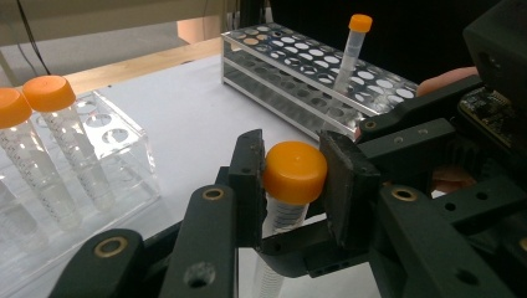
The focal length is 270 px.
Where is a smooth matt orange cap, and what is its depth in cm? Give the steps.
Pixel: (15, 108)
Opposite edges: (16, 90), (16, 124)
Apparent size = 124 - 90 = 34 px
Physical size ≈ 1.8 cm
Distance from the camera = focal length · physical size / apparent size = 270 · 1.8 / 34 = 14.3 cm
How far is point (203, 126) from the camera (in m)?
0.323
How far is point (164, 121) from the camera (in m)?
0.321
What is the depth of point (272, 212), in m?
0.100
